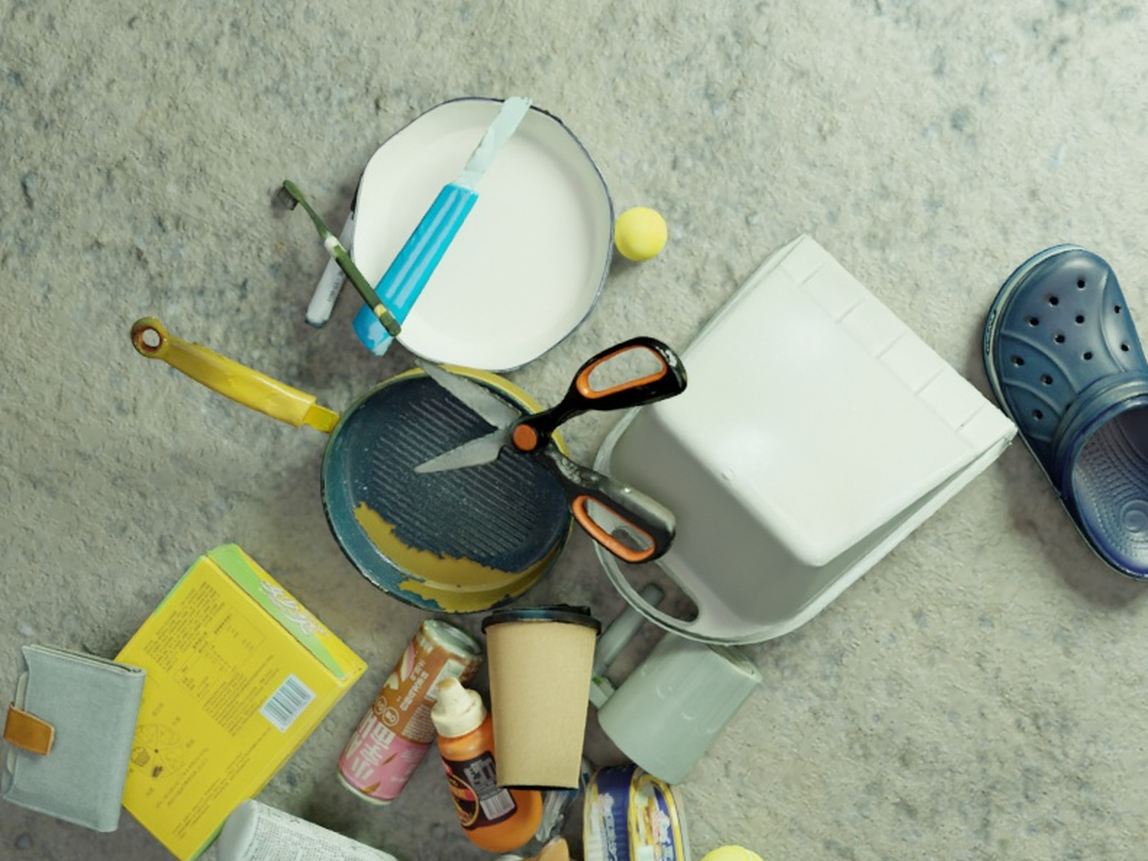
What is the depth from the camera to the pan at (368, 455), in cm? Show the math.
Opposite edges: (142, 318), (502, 606)
Real span parallel to the image plane ≈ 34.8 cm
Span in the image = √((502 - 142)² + (606 - 318)²) = 461 px
Focal length ≈ 1330 px
Depth = focal length · real span / span in the image = 1330 · 34.8 / 461 = 100.4 cm
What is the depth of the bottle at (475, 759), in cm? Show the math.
Opposite edges: (438, 686), (532, 839)
Real span parallel to the image plane ≈ 13.9 cm
Span in the image = √((532 - 438)² + (839 - 686)²) = 180 px
Depth = focal length · real span / span in the image = 1330 · 13.9 / 180 = 102.7 cm
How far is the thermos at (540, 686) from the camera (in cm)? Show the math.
Opposite edges: (540, 607), (540, 789)
Real span parallel to the image plane ≈ 13.8 cm
Span in the image = 789 - 607 = 182 px
Depth = focal length · real span / span in the image = 1330 · 13.8 / 182 = 100.8 cm
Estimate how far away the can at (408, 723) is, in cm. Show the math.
Opposite edges: (460, 629), (357, 795)
Real span parallel to the image plane ≈ 15.6 cm
Span in the image = √((460 - 357)² + (795 - 629)²) = 195 px
Depth = focal length · real span / span in the image = 1330 · 15.6 / 195 = 106.4 cm
